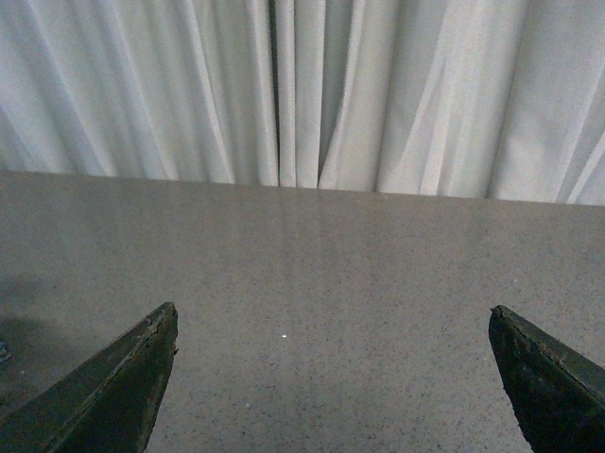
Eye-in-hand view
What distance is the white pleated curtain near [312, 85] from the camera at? Roughly 22.0 inches
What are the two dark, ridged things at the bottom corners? They look like the fingers of the gripper.
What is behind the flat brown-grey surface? A pale curtain
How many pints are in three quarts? There are six pints in three quarts.
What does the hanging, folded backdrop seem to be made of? Fabric
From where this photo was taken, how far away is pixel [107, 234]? Roughly 22.4 inches
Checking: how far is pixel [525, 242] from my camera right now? Roughly 20.2 inches
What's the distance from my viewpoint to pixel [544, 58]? Roughly 19.0 inches
